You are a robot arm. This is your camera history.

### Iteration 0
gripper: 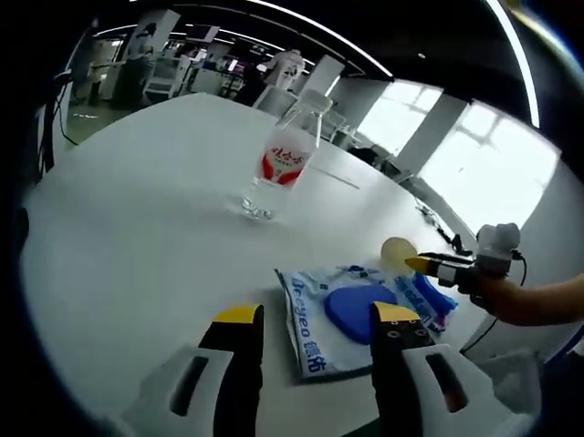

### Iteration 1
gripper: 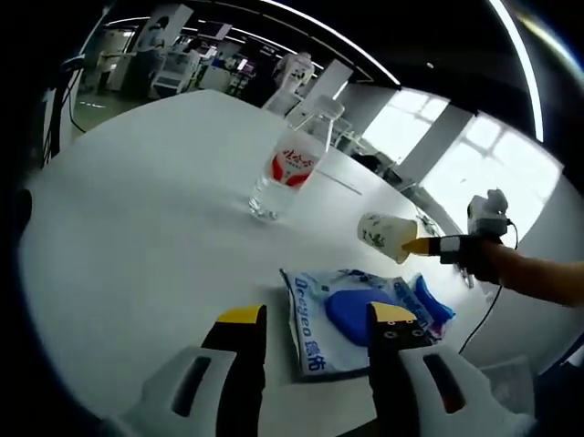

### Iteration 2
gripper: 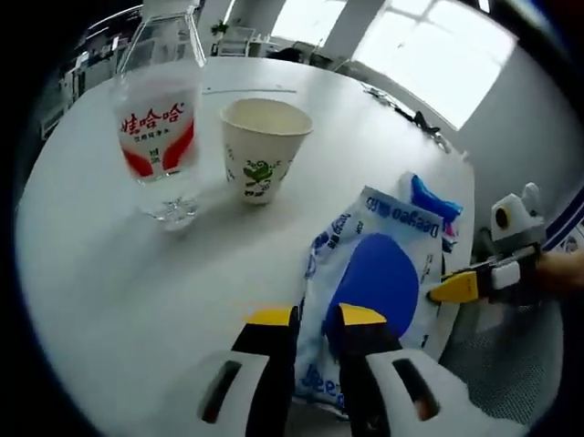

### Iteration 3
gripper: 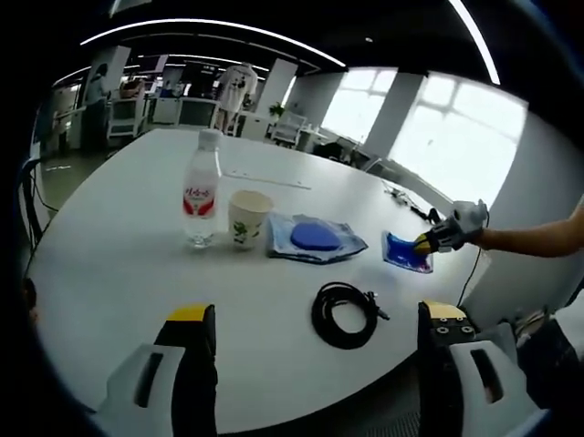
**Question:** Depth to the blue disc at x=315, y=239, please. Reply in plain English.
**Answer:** The blue disc at x=315, y=239 lies at roughly 38.6 cm from the camera.

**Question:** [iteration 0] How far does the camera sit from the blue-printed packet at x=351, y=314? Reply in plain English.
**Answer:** The z-distance from the camera to the blue-printed packet at x=351, y=314 is 18.1 cm.

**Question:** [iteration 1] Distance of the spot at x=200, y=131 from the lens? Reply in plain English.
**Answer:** From the look of it, the spot at x=200, y=131 is 33.9 cm from the camera.

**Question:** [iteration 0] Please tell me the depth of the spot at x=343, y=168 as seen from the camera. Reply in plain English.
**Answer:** The distance between the lens and the spot at x=343, y=168 is 73.8 cm.

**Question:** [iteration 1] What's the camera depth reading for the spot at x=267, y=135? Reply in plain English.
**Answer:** The spot at x=267, y=135 is at a depth of 55.8 cm.

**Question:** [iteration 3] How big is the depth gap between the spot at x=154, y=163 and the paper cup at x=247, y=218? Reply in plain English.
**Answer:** With the paper cup at x=247, y=218 set to zero depth, the spot at x=154, y=163 sits at 14.8 cm.

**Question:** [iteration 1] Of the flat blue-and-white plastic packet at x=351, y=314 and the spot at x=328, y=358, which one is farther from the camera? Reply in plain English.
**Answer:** Comparing the spot at x=328, y=358 with the flat blue-and-white plastic packet at x=351, y=314, the object at greater depth is the flat blue-and-white plastic packet at x=351, y=314.

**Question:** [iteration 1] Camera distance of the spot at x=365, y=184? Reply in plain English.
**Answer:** The spot at x=365, y=184 is at a depth of 79.6 cm.

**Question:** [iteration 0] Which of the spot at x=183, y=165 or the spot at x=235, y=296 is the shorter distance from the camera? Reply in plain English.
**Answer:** Looking at the spot at x=183, y=165 and the spot at x=235, y=296, what sits nearer the lens is the spot at x=235, y=296.

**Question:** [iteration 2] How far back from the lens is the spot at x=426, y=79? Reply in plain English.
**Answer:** Looking through the camera, the spot at x=426, y=79 is about 146.4 cm away.

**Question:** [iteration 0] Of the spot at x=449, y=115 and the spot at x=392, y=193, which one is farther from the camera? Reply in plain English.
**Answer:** Between the spot at x=392, y=193 and the spot at x=449, y=115, the object deeper in the scene is the spot at x=449, y=115.

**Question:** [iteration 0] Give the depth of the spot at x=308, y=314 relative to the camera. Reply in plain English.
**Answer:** The range from the camera to the spot at x=308, y=314 is 16.2 cm.

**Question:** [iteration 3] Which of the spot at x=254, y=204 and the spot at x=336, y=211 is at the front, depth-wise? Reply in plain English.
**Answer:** The nearer to the camera, of the spot at x=254, y=204 and the spot at x=336, y=211, is the spot at x=254, y=204.

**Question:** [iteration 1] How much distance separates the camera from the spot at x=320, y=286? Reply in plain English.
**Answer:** Measured from the camera, the spot at x=320, y=286 is 19.9 cm away.

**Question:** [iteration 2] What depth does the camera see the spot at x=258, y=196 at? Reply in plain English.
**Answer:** From where the picture was taken, the spot at x=258, y=196 is about 16.5 cm away.

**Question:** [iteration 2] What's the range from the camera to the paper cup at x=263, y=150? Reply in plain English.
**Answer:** The z-distance from the camera to the paper cup at x=263, y=150 is 12.2 cm.

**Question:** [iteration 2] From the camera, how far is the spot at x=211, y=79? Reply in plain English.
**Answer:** The spot at x=211, y=79 lies at roughly 33.7 cm from the camera.

